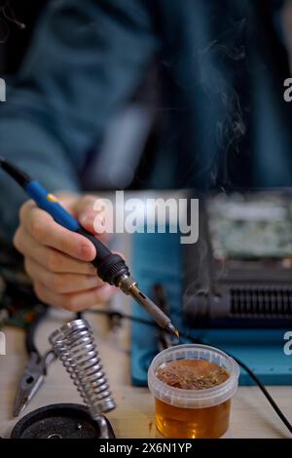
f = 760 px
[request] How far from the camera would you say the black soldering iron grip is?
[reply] 57.1cm
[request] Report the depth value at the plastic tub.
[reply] 51.8cm
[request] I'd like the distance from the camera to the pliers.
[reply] 62.1cm
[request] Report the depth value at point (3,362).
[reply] 64.0cm
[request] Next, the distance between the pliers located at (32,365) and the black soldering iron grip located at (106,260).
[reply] 12.0cm
